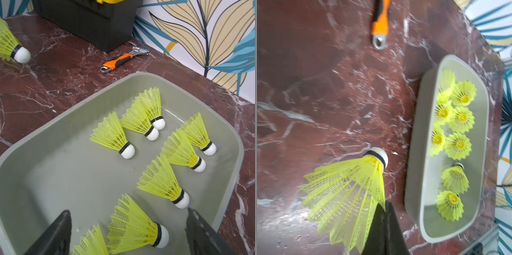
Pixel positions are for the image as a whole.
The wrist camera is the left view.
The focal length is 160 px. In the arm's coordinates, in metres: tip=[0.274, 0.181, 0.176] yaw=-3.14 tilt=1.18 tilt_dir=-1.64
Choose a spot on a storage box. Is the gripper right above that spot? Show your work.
Storage box: at (63, 178)
Where the gripper would land: (109, 246)
Error right in the picture ≈ -0.080 m
Error up in the picture ≈ 0.085 m
Picture right, in the arm's axes = (cos(yaw), sin(yaw)) = (cos(-3.14), sin(-3.14)) = (-1.000, -0.002)
Picture up, in the arm's axes = (-sin(yaw), cos(yaw)) = (0.002, -1.000)
Move = error right × picture right + error up × picture up = -0.080 × (-1.000, -0.002) + 0.085 × (0.002, -1.000) = (0.080, -0.085) m
New position = tip + move = (0.274, 0.181) + (0.080, -0.085) = (0.354, 0.096) m
Length of the move = √(0.080² + (-0.085)²) = 0.117 m
Lined up (within 0.02 m)? 0.117 ≥ 0.02, so no
